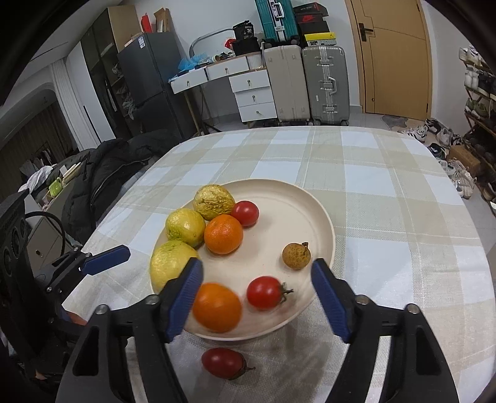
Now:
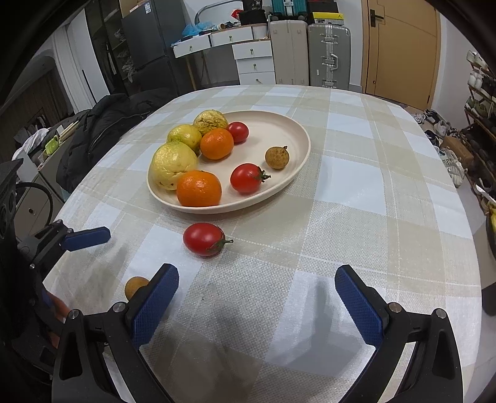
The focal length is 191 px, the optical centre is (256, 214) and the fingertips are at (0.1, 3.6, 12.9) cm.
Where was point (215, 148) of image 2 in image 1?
[222, 244]
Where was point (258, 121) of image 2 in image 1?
[268, 192]
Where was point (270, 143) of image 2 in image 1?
[285, 226]
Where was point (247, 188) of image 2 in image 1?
[267, 306]
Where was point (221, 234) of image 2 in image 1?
[242, 361]
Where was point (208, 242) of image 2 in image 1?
[230, 370]
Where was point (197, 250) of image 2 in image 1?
[218, 375]
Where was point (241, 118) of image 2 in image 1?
[248, 189]
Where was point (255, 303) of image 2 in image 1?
out of view
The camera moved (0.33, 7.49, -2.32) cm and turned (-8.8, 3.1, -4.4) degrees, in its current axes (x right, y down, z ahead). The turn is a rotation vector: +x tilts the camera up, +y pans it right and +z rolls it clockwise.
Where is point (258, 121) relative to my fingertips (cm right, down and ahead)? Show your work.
In image 1: (268, 192)
Lens distortion: too large to triangulate
Estimated depth ≈ 26.7 cm
Right of the camera ≈ 0.2 cm
Down from the camera ≈ -14.1 cm
From the fingertips = (right, down, depth) − fingertips = (0.2, -14.1, 26.7) − (0.1, 3.6, 12.9) = (0.1, -17.7, 13.8) cm
Would closing now pinch that exact spot? no
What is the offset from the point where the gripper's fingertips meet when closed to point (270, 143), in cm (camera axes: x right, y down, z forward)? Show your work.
In image 1: (285, 226)
Lens distortion: too large to triangulate
Estimated depth ≈ 23.5 cm
Right of the camera ≈ 1.7 cm
Down from the camera ≈ -9.3 cm
From the fingertips = (right, down, depth) − fingertips = (1.7, -9.3, 23.5) − (0.1, 3.6, 12.9) = (1.6, -12.9, 10.6) cm
Would closing now pinch that exact spot? no
